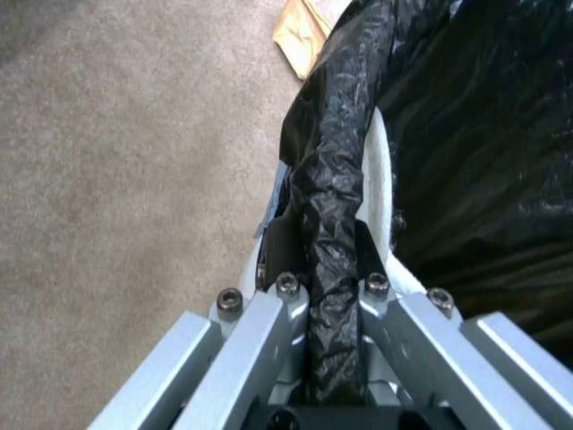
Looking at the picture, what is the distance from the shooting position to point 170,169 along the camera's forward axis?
0.465 m

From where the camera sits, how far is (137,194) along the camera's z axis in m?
0.431

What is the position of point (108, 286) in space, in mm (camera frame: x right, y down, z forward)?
(-228, 70, 378)

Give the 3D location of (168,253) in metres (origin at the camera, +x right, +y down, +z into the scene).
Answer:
(-0.169, 0.042, 0.421)

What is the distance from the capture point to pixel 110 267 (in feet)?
1.263

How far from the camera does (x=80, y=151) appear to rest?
16.47 inches

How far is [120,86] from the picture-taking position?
0.478 meters

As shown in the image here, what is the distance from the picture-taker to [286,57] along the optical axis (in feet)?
2.190

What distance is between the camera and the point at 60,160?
1.324 feet

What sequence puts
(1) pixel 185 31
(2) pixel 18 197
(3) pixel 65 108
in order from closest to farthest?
1. (2) pixel 18 197
2. (3) pixel 65 108
3. (1) pixel 185 31

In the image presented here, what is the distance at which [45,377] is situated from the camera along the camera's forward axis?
324 mm

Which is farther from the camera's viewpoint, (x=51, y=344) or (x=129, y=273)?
(x=129, y=273)

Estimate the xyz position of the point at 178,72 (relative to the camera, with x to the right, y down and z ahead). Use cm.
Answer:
(-19.5, -19.5, 53.4)

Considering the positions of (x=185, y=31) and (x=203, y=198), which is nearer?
(x=203, y=198)

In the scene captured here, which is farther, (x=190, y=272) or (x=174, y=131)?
(x=174, y=131)

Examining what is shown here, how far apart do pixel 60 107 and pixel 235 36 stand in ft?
1.125

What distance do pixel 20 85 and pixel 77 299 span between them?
0.254 metres

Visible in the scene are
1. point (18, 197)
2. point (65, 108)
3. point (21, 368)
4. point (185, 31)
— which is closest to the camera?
point (21, 368)

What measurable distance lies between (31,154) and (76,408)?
255 millimetres

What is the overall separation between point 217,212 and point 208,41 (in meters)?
0.288

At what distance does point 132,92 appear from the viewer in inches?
19.01

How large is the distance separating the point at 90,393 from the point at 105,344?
4.1 cm
